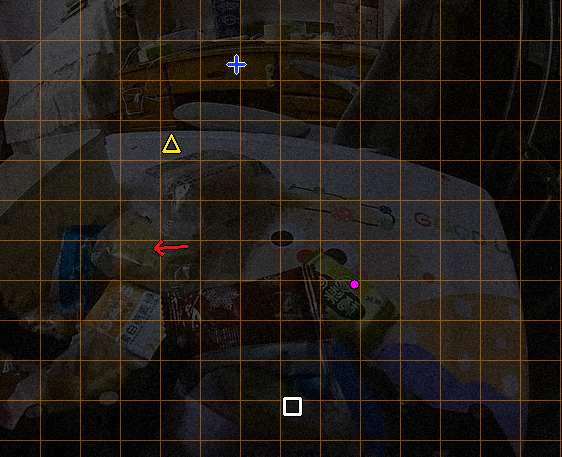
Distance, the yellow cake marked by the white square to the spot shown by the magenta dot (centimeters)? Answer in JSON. {"estimate_cm": 9.1}
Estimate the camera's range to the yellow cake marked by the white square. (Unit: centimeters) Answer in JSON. {"estimate_cm": 9.3}
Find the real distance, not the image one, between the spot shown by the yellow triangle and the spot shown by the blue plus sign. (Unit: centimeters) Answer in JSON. {"estimate_cm": 70.9}
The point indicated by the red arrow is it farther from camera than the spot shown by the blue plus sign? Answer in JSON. {"estimate": false}
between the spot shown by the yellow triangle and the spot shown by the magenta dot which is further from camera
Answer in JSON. {"estimate": "spot shown by the yellow triangle"}
